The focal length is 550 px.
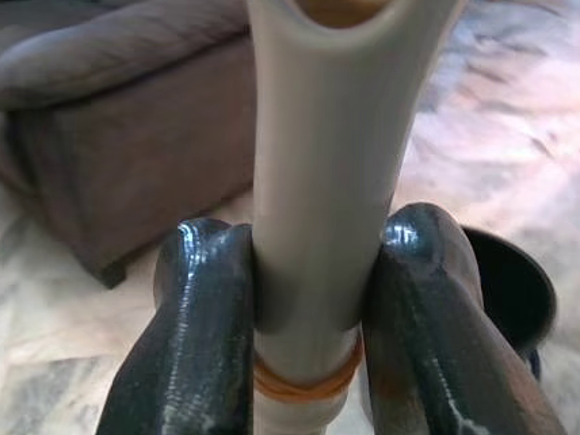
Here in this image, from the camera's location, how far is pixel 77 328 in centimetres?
111.8

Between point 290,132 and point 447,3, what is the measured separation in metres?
0.02

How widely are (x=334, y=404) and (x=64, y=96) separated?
2.878 ft

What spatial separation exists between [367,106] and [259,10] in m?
0.02

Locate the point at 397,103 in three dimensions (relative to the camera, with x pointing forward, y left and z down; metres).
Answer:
(0.068, -0.013, -0.014)

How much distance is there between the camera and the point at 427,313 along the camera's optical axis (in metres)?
0.07

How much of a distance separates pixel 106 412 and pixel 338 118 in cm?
4.3

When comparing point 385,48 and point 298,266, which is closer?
point 385,48

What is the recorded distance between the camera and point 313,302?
89 millimetres

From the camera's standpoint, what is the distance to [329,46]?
0.06 m

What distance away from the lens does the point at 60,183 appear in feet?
3.28

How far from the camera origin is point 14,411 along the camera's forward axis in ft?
3.18

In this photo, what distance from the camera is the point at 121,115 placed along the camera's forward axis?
0.96 meters

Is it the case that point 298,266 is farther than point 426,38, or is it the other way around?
point 298,266

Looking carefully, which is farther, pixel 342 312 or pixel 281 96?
pixel 342 312

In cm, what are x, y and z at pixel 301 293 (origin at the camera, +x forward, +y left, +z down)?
(8.8, -0.2, 1.2)

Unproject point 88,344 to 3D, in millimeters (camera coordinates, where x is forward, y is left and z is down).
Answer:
(1078, 398, 250)

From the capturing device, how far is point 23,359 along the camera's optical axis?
1061mm

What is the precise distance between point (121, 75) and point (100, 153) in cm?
14.2

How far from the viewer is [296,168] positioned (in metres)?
0.07
